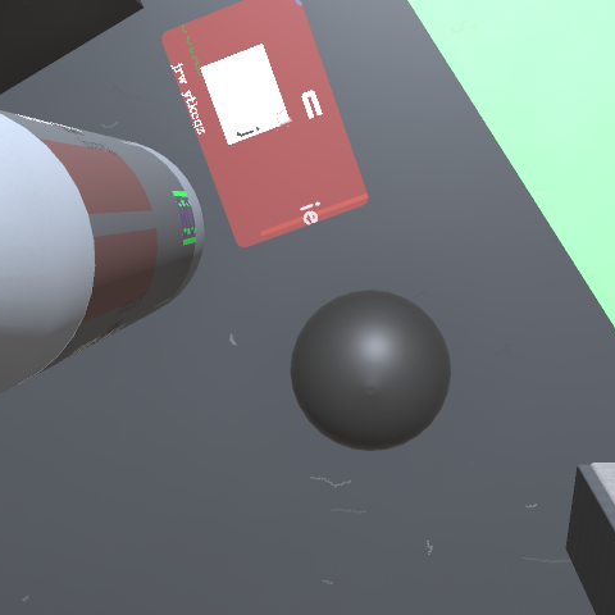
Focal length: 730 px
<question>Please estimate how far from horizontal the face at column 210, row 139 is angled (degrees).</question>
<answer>0 deg</answer>
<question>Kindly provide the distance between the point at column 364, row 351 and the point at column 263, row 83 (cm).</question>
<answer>11.2 centimetres</answer>
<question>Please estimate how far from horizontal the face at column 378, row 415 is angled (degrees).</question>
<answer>21 deg</answer>
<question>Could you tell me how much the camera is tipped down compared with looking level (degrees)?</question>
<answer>80 deg</answer>
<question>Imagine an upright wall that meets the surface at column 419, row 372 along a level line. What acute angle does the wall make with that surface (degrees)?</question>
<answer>53 deg</answer>
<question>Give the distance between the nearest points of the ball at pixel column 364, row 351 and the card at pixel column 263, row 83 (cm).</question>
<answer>3.4 centimetres</answer>
